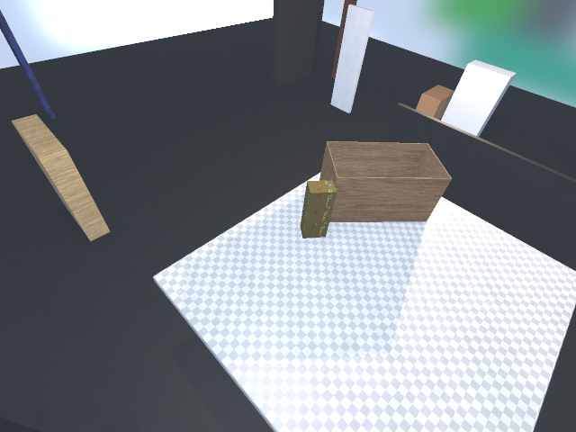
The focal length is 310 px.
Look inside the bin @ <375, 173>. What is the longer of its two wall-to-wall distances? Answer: 0.33 m
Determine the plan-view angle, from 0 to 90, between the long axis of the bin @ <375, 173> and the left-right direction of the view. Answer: 4°
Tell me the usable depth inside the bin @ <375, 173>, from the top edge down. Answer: 0.18 m
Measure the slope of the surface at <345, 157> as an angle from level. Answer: 90°
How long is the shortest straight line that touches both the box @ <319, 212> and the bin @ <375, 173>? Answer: 0.02 m
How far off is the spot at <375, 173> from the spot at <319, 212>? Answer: 0.35 m
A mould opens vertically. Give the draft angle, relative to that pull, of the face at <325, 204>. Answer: 0°
